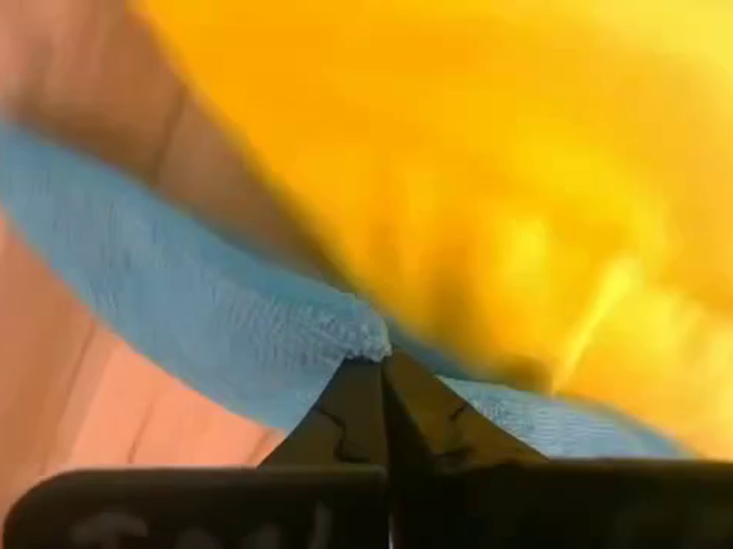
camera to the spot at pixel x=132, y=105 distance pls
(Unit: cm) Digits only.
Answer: 13.3
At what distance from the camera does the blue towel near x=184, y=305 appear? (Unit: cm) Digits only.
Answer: 14.6
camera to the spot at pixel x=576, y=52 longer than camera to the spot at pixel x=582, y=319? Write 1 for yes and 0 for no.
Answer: 0
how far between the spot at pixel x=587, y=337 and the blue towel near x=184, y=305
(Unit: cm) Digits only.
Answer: 13.9
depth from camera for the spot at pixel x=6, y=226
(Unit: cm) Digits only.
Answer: 14.3
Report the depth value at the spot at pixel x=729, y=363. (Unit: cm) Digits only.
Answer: 20.0
